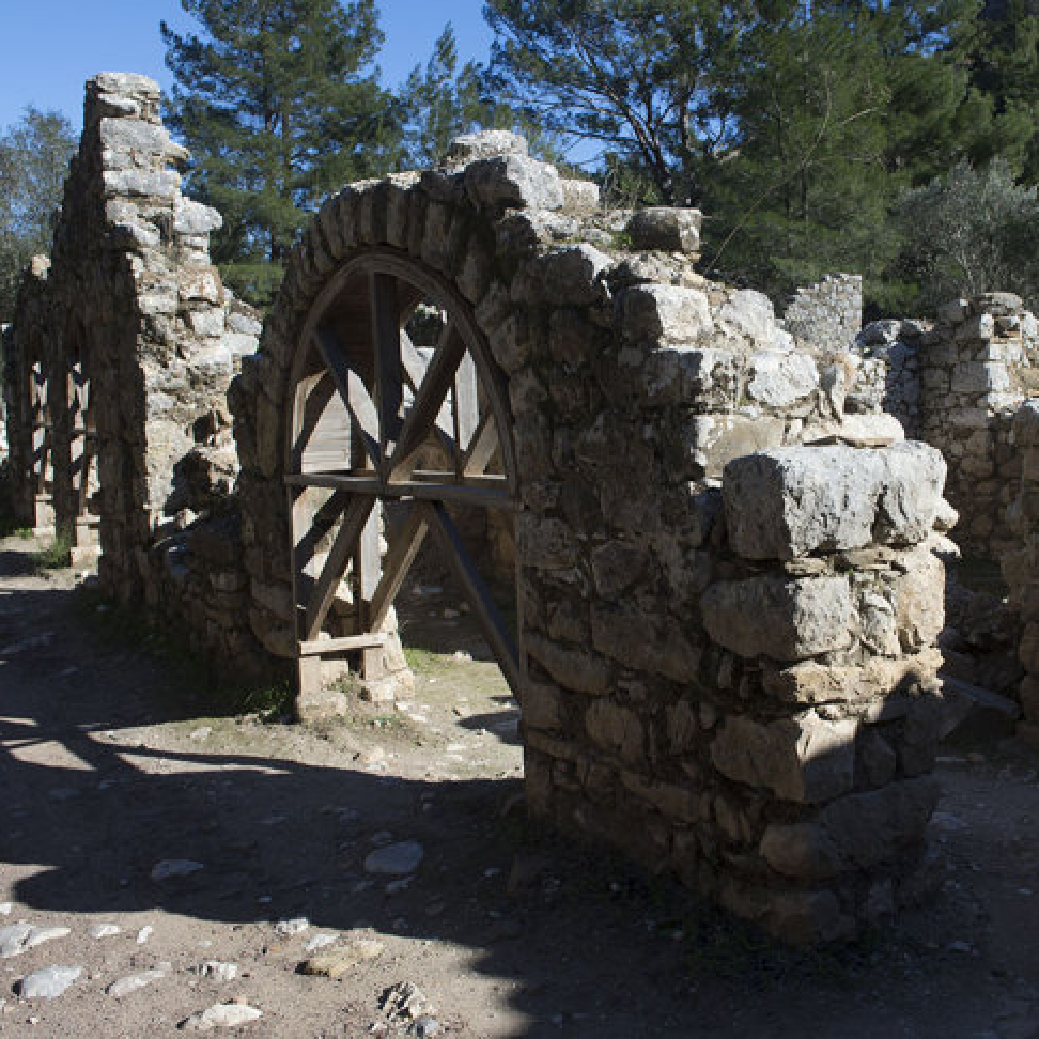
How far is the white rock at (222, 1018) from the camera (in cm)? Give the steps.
Opposite edges: (186, 1019), (262, 1014)
Actual size ≈ 24.9 cm
Apparent size = √((262 - 186)² + (1019 - 1014)²) = 76 px
Focal length ≈ 1130 px
Depth = focal length · actual size / apparent size = 1130 · 24.9 / 76 = 370.2 cm
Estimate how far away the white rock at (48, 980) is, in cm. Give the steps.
Opposite edges: (16, 991), (81, 975)
Actual size ≈ 23.3 cm
Apparent size = √((81 - 16)² + (991 - 975)²) = 67 px
Depth = focal length · actual size / apparent size = 1130 · 23.3 / 67 = 393.0 cm
